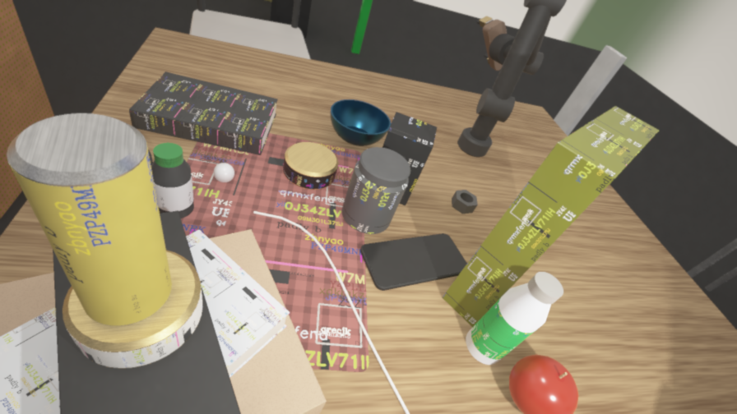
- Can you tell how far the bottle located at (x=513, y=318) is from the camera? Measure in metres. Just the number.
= 0.380
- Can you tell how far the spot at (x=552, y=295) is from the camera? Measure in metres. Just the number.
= 0.354
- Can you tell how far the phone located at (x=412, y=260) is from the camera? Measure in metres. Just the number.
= 0.514
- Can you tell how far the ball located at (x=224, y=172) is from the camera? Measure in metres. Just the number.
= 0.517
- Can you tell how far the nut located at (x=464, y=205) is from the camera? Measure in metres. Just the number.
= 0.622
